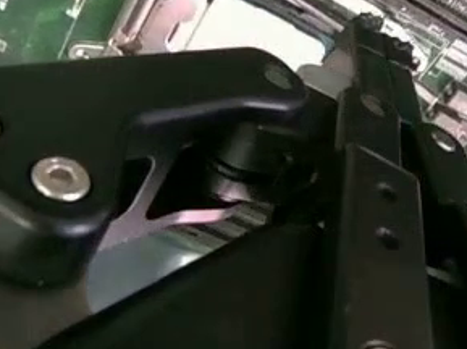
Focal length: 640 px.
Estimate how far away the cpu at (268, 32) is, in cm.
19.5
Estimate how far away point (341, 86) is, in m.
0.130
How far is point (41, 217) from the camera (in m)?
0.067
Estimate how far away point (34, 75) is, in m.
0.085
